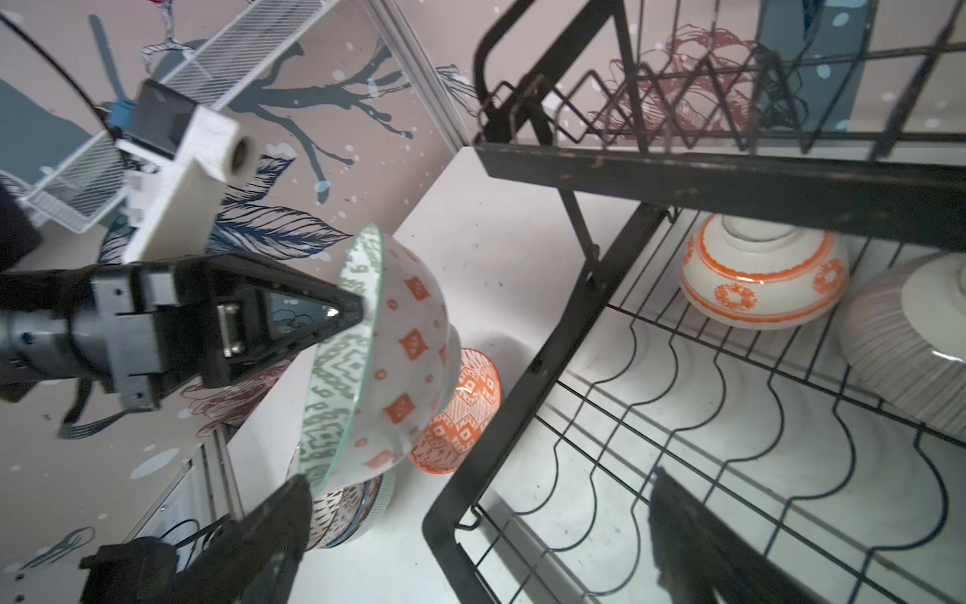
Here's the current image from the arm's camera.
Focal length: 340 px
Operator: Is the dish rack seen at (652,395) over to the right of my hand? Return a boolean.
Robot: true
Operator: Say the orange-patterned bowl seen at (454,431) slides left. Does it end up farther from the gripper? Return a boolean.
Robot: true
